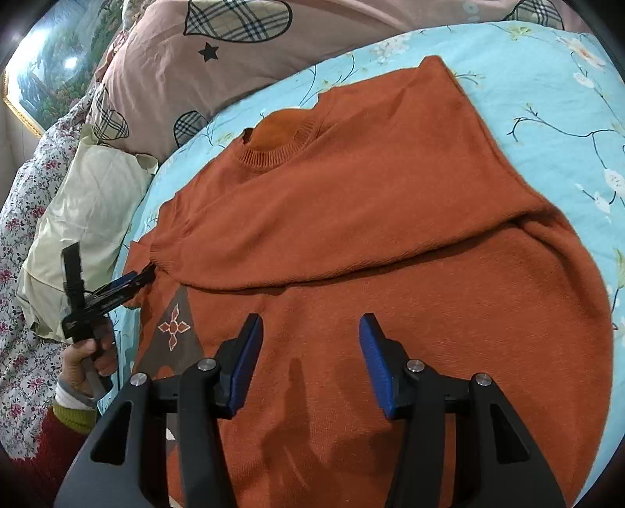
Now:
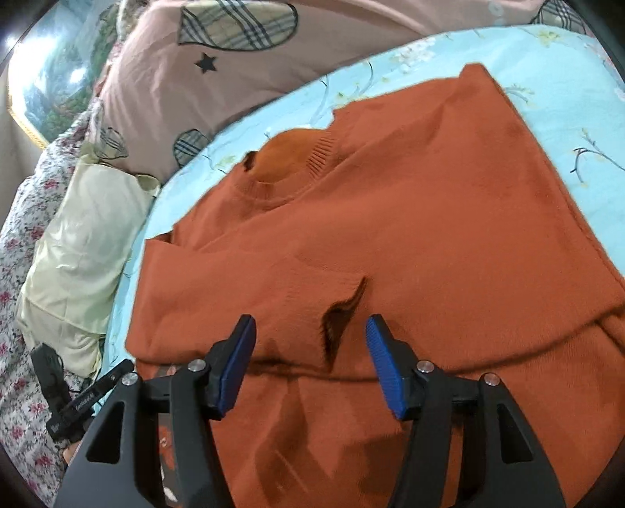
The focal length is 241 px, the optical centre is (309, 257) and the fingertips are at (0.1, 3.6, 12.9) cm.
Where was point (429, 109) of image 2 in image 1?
[394, 92]
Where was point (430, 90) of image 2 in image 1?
[396, 77]
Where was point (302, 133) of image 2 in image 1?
[292, 112]
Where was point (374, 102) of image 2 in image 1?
[350, 88]
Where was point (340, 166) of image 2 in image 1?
[320, 137]
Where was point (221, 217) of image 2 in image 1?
[222, 182]
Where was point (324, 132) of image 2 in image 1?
[309, 111]
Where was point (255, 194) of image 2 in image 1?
[251, 161]
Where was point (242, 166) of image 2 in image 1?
[241, 139]
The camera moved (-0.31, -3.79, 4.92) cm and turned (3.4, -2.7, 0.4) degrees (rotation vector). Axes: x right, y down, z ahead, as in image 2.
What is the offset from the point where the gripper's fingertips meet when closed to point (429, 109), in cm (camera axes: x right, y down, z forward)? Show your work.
Same point in image 1: (394, 92)
Lens distortion: too large to triangulate
Depth by eye ≈ 15.2 cm
Right of the camera ≈ 9.9 cm
Down from the camera ≈ -12.2 cm
From the fingertips = (right, down, depth) − fingertips = (9.9, -12.2, 15.2) − (0.1, 3.6, 12.9) = (9.8, -15.8, 2.3) cm
Is that point where the fingertips would close? no
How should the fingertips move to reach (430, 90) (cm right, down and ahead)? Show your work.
Same point in image 1: (396, 77)
Lens distortion: too large to triangulate
Depth by eye ≈ 15.6 cm
Right of the camera ≈ 10.7 cm
Down from the camera ≈ -14.9 cm
From the fingertips = (right, down, depth) − fingertips = (10.7, -14.9, 15.6) − (0.1, 3.6, 12.9) = (10.6, -18.5, 2.7) cm
Is that point where the fingertips would close? no
